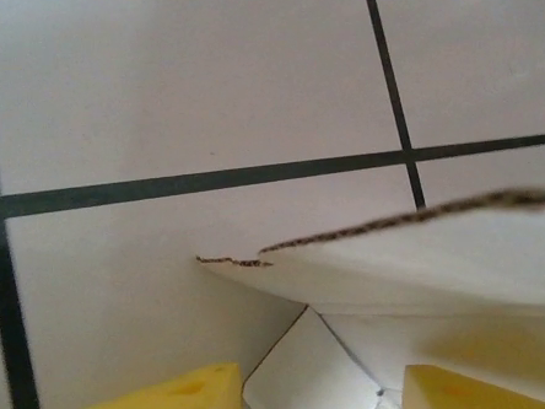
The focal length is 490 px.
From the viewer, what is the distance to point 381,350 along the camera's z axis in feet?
0.35

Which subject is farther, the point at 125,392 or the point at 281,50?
the point at 281,50

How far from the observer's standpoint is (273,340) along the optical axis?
10.5 centimetres

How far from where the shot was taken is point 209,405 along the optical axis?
0.243 feet

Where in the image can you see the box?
(513, 269)

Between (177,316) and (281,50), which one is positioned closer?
(177,316)

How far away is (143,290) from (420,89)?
3.82 inches

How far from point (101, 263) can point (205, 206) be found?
2.3 cm

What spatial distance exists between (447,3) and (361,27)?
41 millimetres

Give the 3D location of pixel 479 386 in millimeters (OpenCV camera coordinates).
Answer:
(34, 30, 76)

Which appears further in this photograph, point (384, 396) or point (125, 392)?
point (384, 396)

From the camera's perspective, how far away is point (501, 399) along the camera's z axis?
0.233 ft

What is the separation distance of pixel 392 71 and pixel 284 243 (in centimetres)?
6.2

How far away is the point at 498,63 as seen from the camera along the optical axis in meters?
0.16

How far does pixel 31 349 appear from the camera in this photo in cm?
8.5

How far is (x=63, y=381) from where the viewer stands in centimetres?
8.6

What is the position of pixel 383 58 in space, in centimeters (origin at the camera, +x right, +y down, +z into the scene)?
(3.2, -4.2, 13.6)

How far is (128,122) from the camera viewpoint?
0.327 ft
